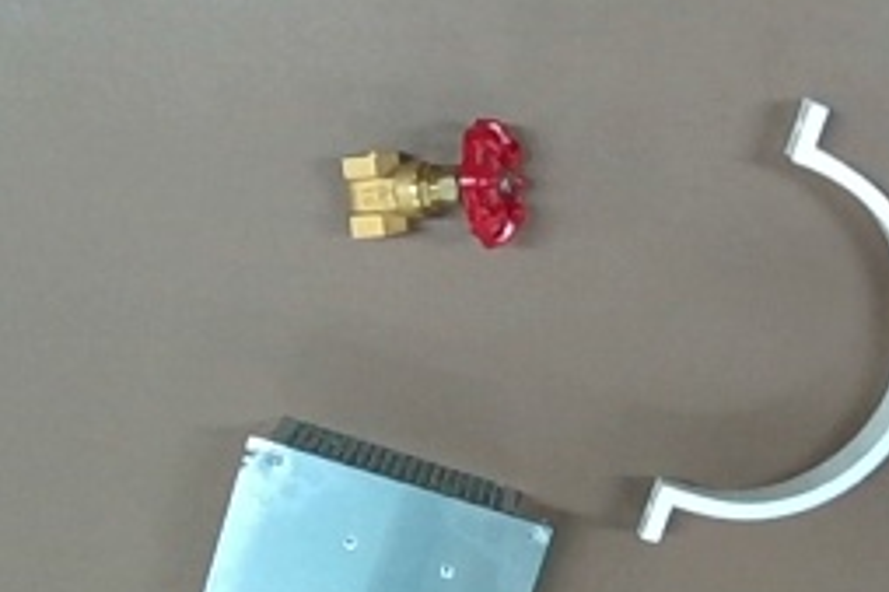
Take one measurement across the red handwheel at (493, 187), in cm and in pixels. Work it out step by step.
Real size ≈ 5.0 cm
Edge pixels: (493, 120), (493, 246)
Apparent size = 246 - 120 = 126 px
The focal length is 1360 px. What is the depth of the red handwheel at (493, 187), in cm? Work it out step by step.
Distance from the camera = focal length · real size / apparent size = 1360 · 5.0 / 126 = 54.0 cm
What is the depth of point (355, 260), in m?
0.58
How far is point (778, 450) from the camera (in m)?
0.60
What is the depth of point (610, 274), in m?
0.58
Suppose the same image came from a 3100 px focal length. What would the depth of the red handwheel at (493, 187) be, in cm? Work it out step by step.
Distance from the camera = focal length · real size / apparent size = 3100 · 5.0 / 126 = 123.0 cm
